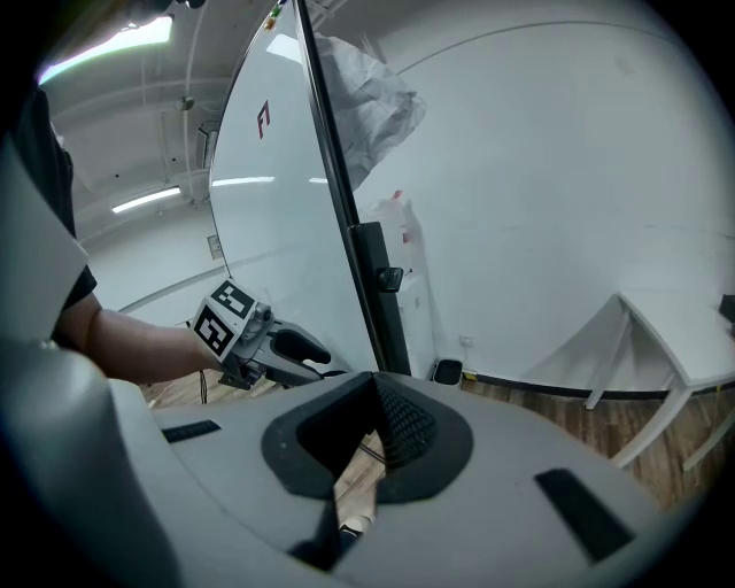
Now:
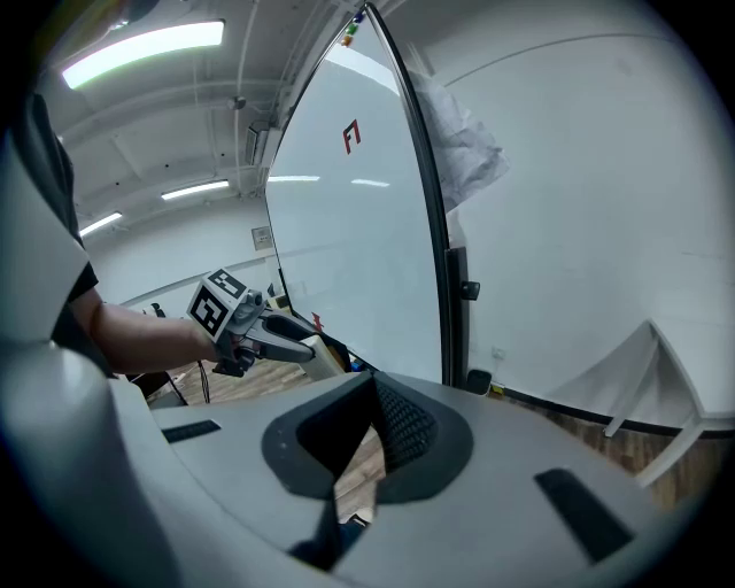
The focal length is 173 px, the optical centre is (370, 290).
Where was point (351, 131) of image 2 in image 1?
[263, 114]
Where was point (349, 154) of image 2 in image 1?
[262, 139]
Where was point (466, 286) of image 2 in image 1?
[383, 274]
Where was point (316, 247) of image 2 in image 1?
[249, 249]
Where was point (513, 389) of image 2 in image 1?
[487, 375]
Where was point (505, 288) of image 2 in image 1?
[465, 275]
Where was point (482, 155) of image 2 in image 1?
[392, 104]
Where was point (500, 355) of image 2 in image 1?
[467, 342]
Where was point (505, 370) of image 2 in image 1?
[476, 356]
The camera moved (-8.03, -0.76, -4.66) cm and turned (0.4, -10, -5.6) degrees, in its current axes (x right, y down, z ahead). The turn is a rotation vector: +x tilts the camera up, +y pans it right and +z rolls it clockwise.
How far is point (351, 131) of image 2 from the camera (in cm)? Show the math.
In image 1: (263, 114)
Lens distortion: too large to triangulate
Depth by eye ≈ 26.5 cm
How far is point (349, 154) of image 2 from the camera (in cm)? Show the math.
In image 1: (262, 139)
Lens distortion: too large to triangulate
Depth by eye ≈ 29.1 cm
